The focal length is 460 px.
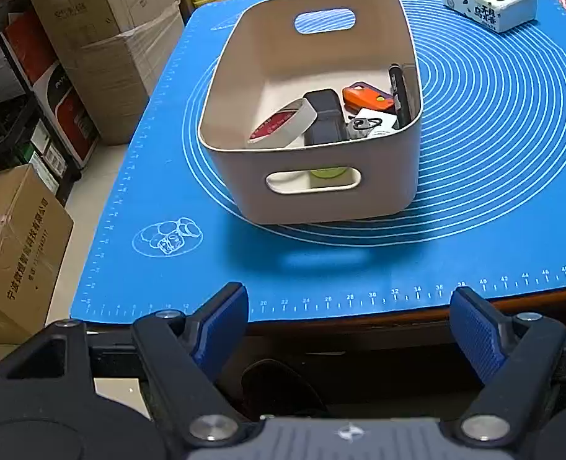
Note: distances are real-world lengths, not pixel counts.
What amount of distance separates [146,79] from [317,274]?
102.2cm

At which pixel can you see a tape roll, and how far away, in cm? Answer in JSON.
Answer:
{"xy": [283, 128], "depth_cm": 47.4}

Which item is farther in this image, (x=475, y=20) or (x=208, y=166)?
(x=475, y=20)

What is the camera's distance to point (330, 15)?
1.953ft

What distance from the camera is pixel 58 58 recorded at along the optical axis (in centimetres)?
116.6

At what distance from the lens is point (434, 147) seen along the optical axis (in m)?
0.49

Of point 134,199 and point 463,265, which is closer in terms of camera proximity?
point 463,265

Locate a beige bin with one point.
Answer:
[317, 184]

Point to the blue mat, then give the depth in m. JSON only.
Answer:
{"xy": [506, 150], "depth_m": 0.459}

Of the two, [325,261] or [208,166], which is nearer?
[325,261]

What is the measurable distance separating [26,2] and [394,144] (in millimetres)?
1225

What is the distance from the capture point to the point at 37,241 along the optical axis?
41.76 inches

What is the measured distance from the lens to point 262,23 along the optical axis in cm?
56.3

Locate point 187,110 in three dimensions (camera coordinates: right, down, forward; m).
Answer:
(-0.139, -0.167, 0.636)

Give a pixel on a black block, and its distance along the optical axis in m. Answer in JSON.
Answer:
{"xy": [325, 128], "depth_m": 0.474}

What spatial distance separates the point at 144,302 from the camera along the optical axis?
0.45m

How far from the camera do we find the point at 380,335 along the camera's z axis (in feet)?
1.31

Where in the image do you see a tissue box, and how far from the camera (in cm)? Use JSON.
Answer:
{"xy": [489, 1], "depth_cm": 56.9}

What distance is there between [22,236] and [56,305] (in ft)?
0.63

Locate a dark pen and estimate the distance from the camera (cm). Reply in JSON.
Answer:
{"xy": [401, 97], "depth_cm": 49.0}

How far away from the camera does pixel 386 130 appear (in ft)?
1.53

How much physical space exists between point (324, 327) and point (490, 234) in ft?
0.58

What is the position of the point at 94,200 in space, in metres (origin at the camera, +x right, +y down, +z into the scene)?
(-0.556, -0.075, 1.282)
